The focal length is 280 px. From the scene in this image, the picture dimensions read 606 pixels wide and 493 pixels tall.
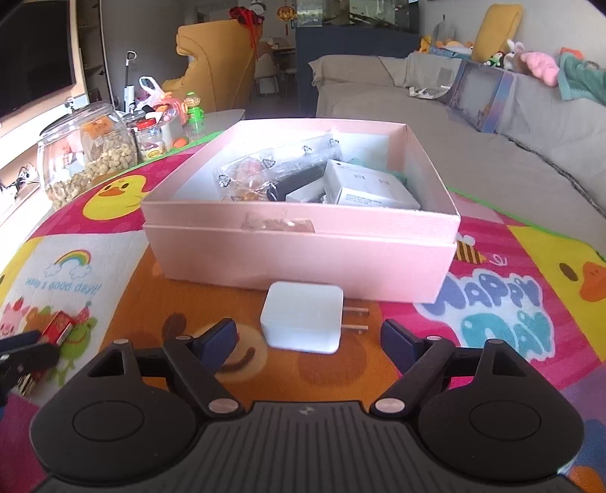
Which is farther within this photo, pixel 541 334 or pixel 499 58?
pixel 499 58

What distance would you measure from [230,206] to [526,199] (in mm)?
521

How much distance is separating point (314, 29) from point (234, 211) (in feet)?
7.025

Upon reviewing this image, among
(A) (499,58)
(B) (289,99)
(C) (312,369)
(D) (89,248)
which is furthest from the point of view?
(B) (289,99)

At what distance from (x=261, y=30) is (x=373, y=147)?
196.7 centimetres

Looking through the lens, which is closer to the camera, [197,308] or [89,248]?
[197,308]

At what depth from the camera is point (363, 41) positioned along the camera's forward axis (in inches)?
63.46

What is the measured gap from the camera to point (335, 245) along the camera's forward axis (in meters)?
0.153

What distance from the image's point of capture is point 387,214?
0.451ft

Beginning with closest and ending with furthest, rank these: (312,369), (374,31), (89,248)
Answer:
(312,369) < (89,248) < (374,31)

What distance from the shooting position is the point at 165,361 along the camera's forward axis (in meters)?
0.078

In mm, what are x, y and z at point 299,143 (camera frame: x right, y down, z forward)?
(-8, -125, 300)

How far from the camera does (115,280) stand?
0.666ft

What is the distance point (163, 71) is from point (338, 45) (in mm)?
2761

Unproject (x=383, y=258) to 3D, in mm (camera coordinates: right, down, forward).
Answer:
(43, 2, 153)

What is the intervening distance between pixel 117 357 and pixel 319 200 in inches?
8.43

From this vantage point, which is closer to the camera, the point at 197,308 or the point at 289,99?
the point at 197,308

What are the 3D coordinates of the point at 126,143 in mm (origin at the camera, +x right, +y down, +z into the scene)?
(-439, -274, 549)

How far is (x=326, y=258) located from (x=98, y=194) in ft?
1.213

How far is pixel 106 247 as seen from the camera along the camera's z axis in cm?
23.9

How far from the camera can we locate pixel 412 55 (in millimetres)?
1459

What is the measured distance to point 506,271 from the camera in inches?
8.15

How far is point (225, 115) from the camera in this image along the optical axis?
116.3cm
